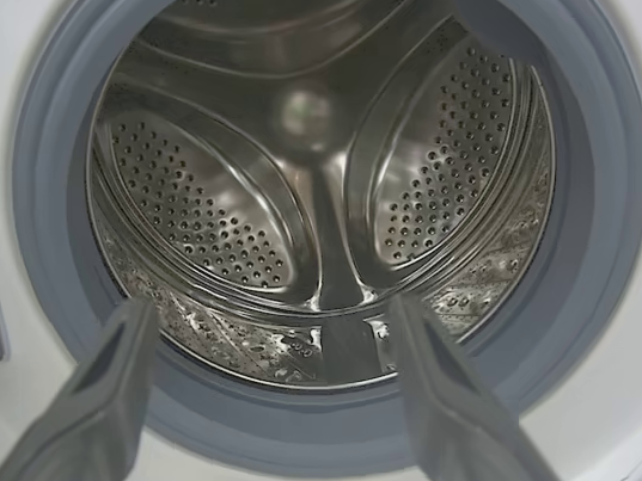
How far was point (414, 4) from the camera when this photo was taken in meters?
0.638

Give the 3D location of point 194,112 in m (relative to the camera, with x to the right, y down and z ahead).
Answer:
(-0.147, -0.146, 0.675)

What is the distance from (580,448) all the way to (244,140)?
1.564 ft

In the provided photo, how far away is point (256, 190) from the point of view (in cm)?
72.0

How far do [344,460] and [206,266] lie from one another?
0.423 meters

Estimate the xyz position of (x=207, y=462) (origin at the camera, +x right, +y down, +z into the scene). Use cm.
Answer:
(-7.7, 15.0, 38.2)

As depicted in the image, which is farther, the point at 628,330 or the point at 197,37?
the point at 197,37

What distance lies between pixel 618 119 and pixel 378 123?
0.410 meters

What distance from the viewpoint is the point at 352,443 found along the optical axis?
0.381 meters

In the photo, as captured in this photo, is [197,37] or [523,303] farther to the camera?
[197,37]

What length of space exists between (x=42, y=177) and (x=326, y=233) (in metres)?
0.470

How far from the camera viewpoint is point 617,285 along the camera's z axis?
33.9 cm

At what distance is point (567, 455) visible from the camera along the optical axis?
385 mm

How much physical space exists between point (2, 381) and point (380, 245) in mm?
501

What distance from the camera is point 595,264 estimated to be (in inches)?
13.15

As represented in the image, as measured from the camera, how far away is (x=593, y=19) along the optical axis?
0.934 ft

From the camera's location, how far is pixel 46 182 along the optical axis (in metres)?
0.305

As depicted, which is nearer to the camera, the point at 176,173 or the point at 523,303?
the point at 523,303

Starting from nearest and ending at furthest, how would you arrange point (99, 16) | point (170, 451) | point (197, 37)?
point (99, 16)
point (170, 451)
point (197, 37)

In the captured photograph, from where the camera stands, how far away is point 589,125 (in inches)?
12.01

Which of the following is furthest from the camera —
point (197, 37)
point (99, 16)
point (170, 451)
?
point (197, 37)

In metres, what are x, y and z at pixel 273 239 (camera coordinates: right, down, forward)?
(-0.063, -0.001, 0.747)

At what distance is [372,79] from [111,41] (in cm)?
43.1
